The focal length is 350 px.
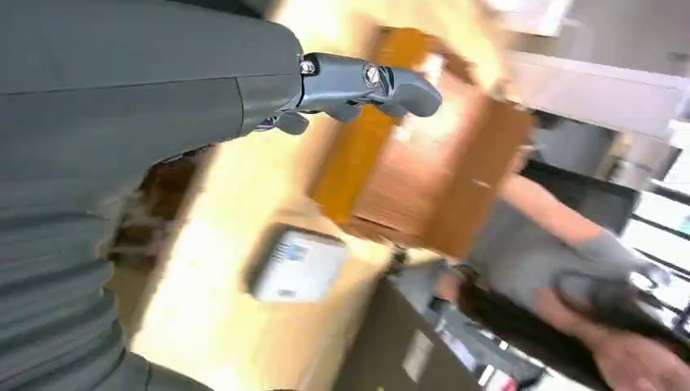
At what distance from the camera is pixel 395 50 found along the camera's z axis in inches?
15.04

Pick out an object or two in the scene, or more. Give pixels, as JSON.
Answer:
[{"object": "box", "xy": [424, 171]}, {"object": "sensor", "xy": [297, 264]}]
